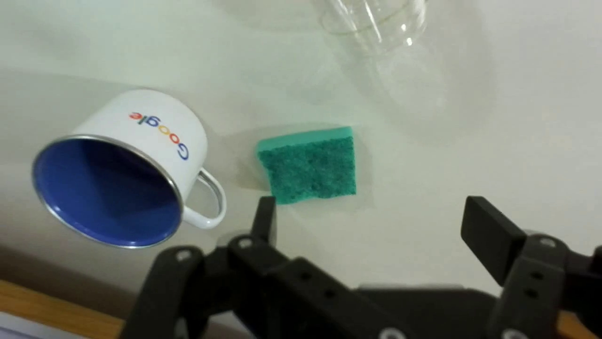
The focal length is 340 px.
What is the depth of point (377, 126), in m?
0.291
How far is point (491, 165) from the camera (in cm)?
31.1
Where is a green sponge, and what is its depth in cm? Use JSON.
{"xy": [308, 159], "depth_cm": 29.6}
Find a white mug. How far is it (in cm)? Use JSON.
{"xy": [118, 171], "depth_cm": 30.2}
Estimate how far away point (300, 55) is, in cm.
25.9
